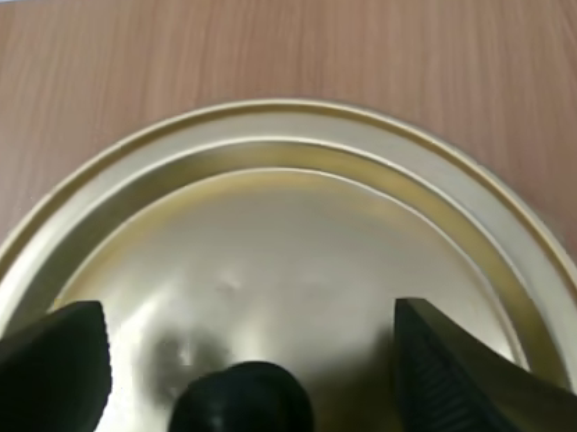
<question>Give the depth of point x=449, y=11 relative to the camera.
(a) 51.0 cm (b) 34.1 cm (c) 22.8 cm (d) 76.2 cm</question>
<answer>c</answer>
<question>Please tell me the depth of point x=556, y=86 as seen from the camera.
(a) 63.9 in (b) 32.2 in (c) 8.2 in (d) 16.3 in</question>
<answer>c</answer>
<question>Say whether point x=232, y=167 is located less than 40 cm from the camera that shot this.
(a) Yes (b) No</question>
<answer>a</answer>
